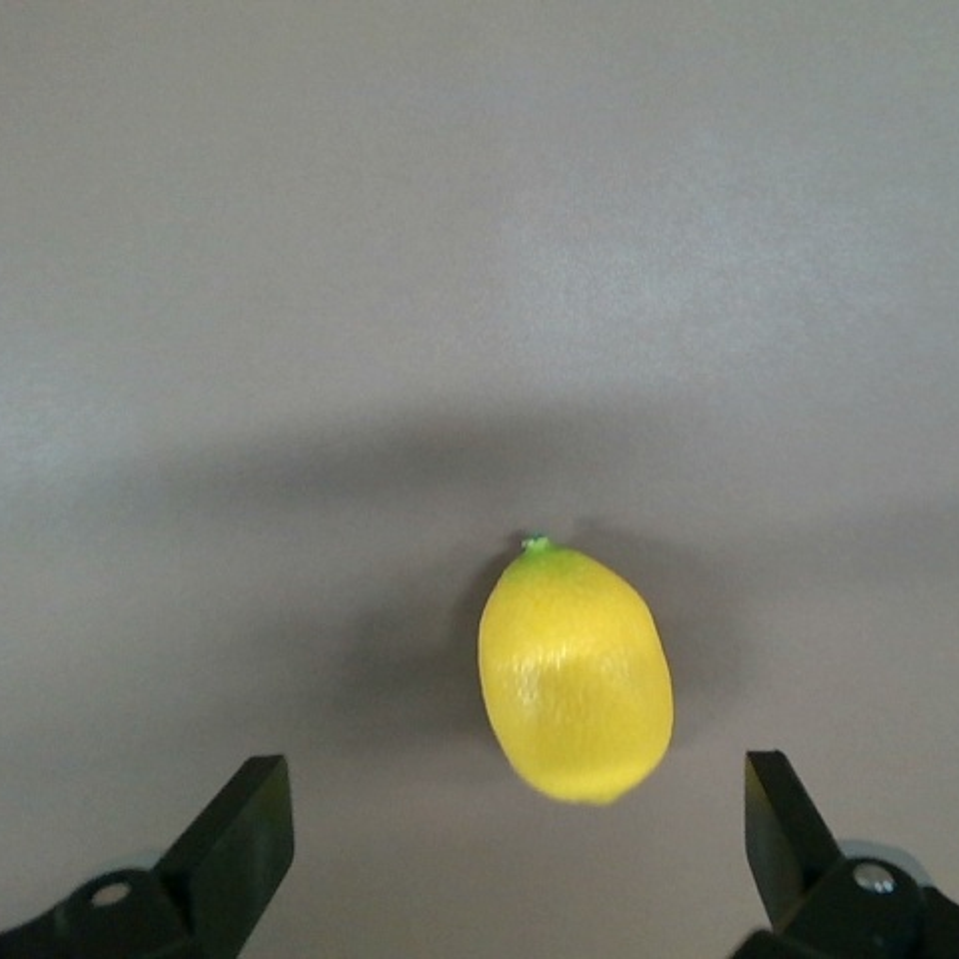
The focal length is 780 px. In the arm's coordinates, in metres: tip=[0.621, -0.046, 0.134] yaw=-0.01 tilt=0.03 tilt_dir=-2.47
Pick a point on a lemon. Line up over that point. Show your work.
Lemon: at (576, 680)
Spot straight below the gripper: (537, 648)
Error right in the picture ≈ 0.012 m
Error up in the picture ≈ -0.009 m
Picture right, in the arm's axes = (cos(yaw), sin(yaw)) = (cos(-0.01), sin(-0.01)) = (1.000, -0.010)
Picture up, in the arm's axes = (-sin(yaw), cos(yaw)) = (0.010, 1.000)
Move = error right · picture right + error up · picture up = 0.012 · (1.000, -0.010) + (-0.009) · (0.010, 1.000) = (0.012, -0.009) m
Target = tip + move = (0.621, -0.046) + (0.012, -0.009) = (0.633, -0.055) m
Length of the move = √(0.012² + (-0.009)²) = 0.015 m
Lined up to begin with (within 0.02 m)? 0.015 < 0.02, so yes
